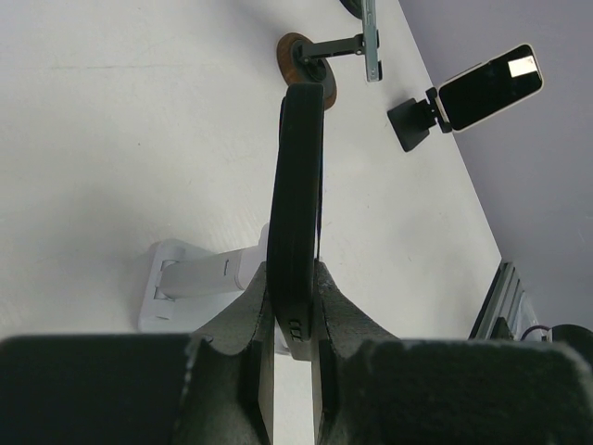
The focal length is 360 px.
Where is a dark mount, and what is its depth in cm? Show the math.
Position in the image: (412, 118)
Endpoints: (410, 99), (427, 135)
Span in the image = √((427 − 410)² + (135 − 99)²) = 40 px
Physical span ≈ 6.7 cm
Depth = focal length × physical span / span in the image = 360 × 6.7 / 40 = 60.3 cm
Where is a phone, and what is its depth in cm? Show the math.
Position in the image: (497, 83)
Endpoints: (442, 112), (536, 63)
Span in the image = √((536 − 442)² + (112 − 63)²) = 106 px
Physical span ≈ 14.8 cm
Depth = focal length × physical span / span in the image = 360 × 14.8 / 106 = 50.3 cm
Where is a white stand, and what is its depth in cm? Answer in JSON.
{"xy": [192, 285], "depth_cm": 20.5}
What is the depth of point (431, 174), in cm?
61.2
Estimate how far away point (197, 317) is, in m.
0.25
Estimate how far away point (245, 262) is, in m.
0.18
